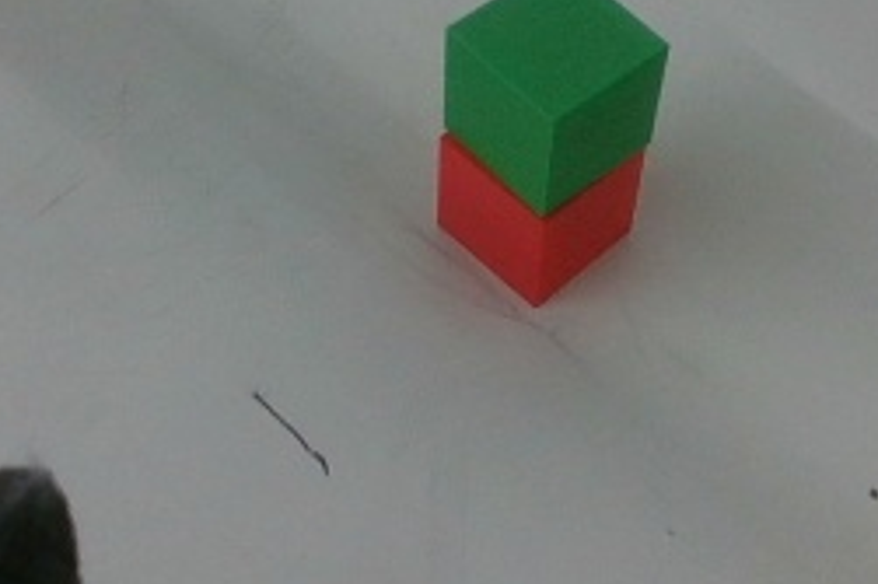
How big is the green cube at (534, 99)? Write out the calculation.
Physical size ≈ 6.5 cm
Edge pixels: (481, 156), (623, 7)
Size in pixels = √((623 - 481)² + (156 - 7)²) = 206 px
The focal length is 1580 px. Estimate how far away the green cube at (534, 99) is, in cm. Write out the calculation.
Distance from the camera = focal length · physical size / size in pixels = 1580 · 6.5 / 206 = 49.9 cm
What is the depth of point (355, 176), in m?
0.581
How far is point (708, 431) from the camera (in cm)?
52.7
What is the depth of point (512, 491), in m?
0.511
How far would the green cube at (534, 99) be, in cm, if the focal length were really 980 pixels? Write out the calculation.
Distance from the camera = focal length · physical size / size in pixels = 980 · 6.5 / 206 = 30.9 cm
